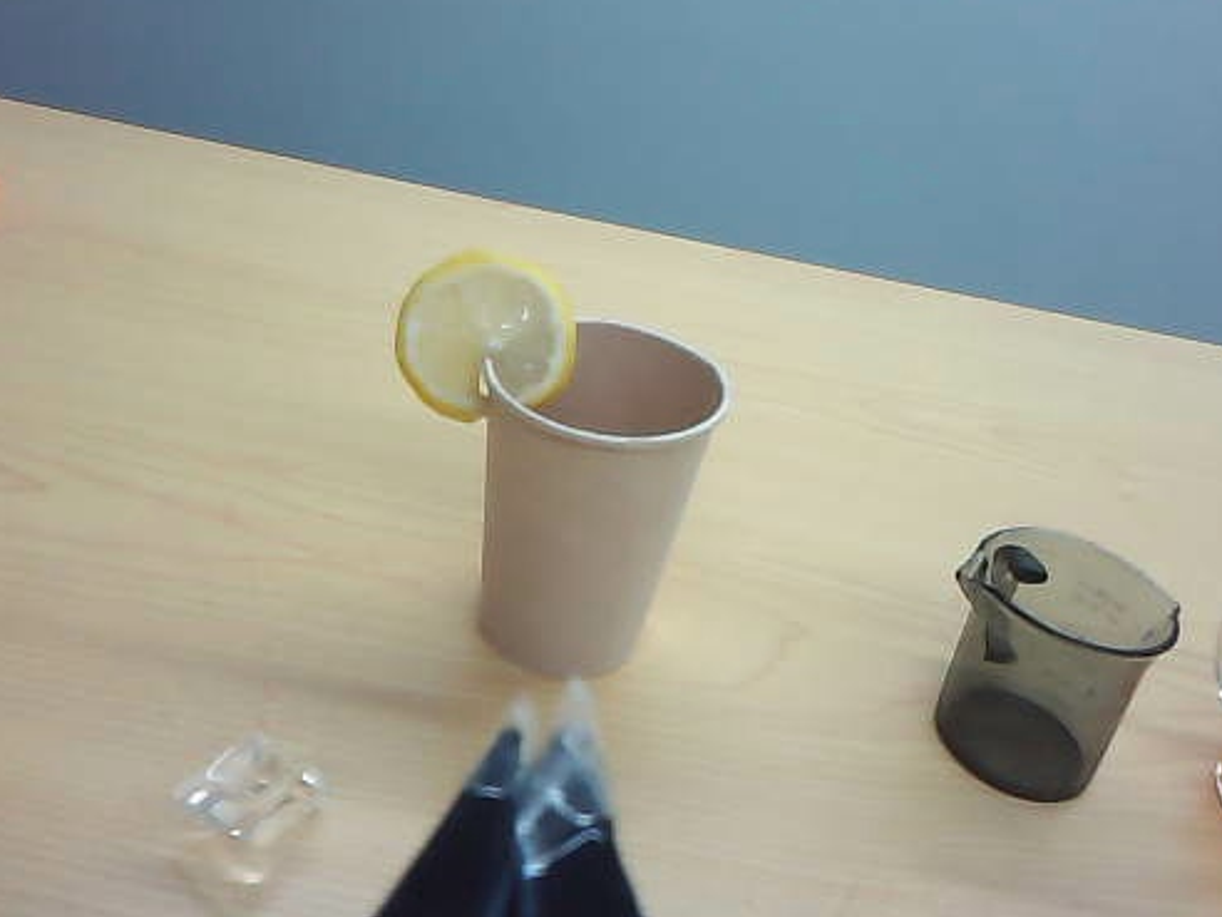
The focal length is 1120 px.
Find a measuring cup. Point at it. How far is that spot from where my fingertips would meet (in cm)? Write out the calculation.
Where the fingertips would meet: pixel (531, 778), depth ≈ 9.5 cm
Measuring cup: pixel (1071, 657), depth ≈ 31.3 cm
Ahead = object depth − fingertip depth = 31.3 − 9.5 = 21.8 cm
Right of the fingertips ≈ 12.8 cm
Down from the fingertips ≈ 5.4 cm
Straight-line distance = √(ahead² + right² + down²) = √(21.8² + 12.8² + 5.4²) = 25.9 cm
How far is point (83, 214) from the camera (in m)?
0.587
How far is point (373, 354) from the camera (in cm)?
50.9
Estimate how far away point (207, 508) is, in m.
0.388
